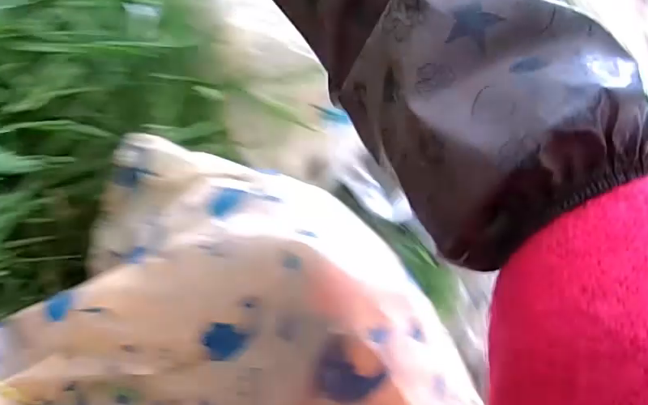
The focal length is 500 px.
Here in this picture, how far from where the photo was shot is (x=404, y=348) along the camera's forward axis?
30.5 cm

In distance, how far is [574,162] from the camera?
5.87 inches

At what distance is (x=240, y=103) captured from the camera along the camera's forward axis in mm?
600

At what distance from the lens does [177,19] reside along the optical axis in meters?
0.516

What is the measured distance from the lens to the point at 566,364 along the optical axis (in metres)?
0.127

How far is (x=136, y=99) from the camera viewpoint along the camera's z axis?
0.493 metres

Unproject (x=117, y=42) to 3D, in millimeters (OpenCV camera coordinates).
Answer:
(-197, -169, 458)

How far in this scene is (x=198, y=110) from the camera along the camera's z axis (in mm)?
567

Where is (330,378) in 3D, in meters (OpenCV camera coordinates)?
(0.008, 0.105, 0.291)

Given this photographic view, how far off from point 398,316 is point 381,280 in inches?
0.98

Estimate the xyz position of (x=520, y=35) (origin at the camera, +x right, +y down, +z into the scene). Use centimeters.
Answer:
(7.3, -5.7, 15.9)

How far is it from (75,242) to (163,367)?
24.1 cm

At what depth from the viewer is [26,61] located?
0.402 metres

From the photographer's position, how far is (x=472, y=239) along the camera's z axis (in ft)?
0.568
